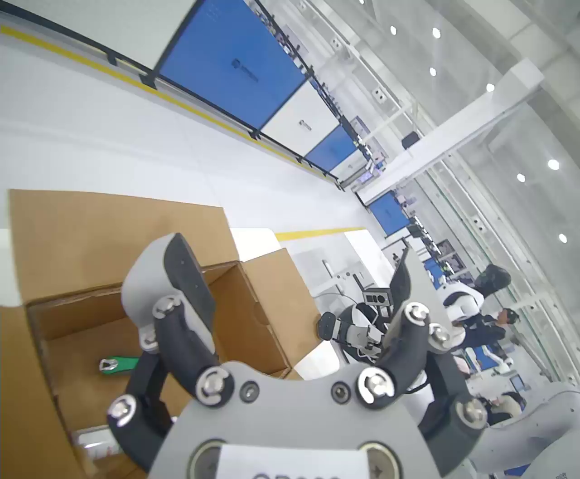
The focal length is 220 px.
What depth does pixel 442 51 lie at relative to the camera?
161.28 inches

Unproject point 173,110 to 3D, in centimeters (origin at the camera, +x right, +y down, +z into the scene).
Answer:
(-111.2, -118.9, 192.8)

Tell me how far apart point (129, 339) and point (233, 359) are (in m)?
0.204

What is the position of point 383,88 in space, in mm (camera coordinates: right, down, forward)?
(2128, -3645, 5059)

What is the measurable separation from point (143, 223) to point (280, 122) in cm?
314.5

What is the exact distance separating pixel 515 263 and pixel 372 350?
22.893 ft

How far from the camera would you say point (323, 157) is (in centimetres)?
419.7

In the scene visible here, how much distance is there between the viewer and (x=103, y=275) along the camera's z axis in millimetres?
248

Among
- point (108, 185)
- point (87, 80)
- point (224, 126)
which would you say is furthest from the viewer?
point (224, 126)

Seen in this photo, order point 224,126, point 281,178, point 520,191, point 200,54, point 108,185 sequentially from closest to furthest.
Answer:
1. point 108,185
2. point 200,54
3. point 224,126
4. point 281,178
5. point 520,191

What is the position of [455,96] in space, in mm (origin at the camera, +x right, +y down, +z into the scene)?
(3567, -3178, 4526)

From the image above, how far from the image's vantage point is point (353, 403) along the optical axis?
0.054 meters

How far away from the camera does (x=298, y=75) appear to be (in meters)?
2.460

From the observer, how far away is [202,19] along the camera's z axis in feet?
5.337

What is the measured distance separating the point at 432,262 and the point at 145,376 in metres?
5.479

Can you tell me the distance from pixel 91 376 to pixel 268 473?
41.9 centimetres

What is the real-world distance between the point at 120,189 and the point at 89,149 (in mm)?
284

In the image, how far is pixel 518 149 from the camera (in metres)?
4.044

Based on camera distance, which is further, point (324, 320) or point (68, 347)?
point (324, 320)

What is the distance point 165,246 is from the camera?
0.090 m

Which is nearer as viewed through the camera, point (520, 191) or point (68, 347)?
point (68, 347)

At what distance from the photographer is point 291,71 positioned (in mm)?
2377

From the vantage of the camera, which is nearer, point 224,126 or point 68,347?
point 68,347
